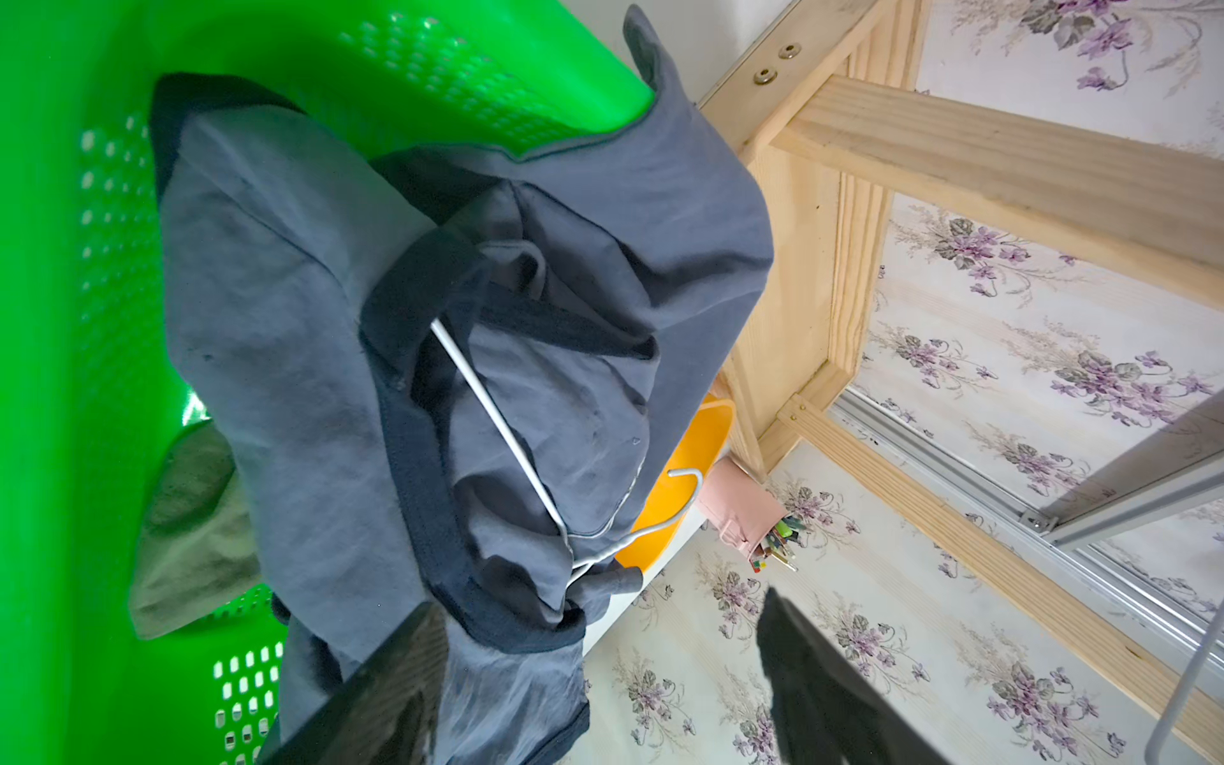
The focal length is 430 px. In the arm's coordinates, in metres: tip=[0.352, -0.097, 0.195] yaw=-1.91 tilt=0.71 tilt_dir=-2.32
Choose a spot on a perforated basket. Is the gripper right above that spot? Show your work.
Perforated basket: pixel (405, 72)
Going straight down, the gripper lands at: (440, 384)
Error right in the picture ≈ 0.034 m (measured in the arm's xy plane; from this camera angle, the point appears left of the landing spot)
Error up in the picture ≈ 0.076 m
Picture right, in the arm's axes = (cos(yaw), sin(yaw)) = (cos(-1.91), sin(-1.91)) = (-0.333, -0.943)
Picture up, in the arm's axes = (-sin(yaw), cos(yaw)) = (0.943, -0.333)
Move = error right × picture right + error up × picture up = 0.034 × (-0.333, -0.943) + 0.076 × (0.943, -0.333) = (0.060, -0.057) m
New position = tip + move = (0.352, -0.097) + (0.060, -0.057) = (0.412, -0.154) m
Distance to move = √(0.060² + (-0.057)²) = 0.083 m
Lined up (within 0.02 m)? 0.083 ≥ 0.02, so no
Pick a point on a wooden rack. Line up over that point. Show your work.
Wooden rack: pixel (818, 109)
Going straight down, the gripper lands at: (440, 384)
Error right in the picture ≈ 0.256 m
Error up in the picture ≈ 0.043 m
Picture right, in the arm's axes = (cos(yaw), sin(yaw)) = (cos(-1.91), sin(-1.91)) = (-0.333, -0.943)
Picture up, in the arm's axes = (-sin(yaw), cos(yaw)) = (0.943, -0.333)
Move = error right × picture right + error up × picture up = 0.256 × (-0.333, -0.943) + 0.043 × (0.943, -0.333) = (-0.045, -0.256) m
New position = tip + move = (0.352, -0.097) + (-0.045, -0.256) = (0.307, -0.353) m
Distance to move = √((-0.045)² + (-0.256)²) = 0.260 m
Lined up before the move (within 0.02 m)? 0.260 ≥ 0.02, so no
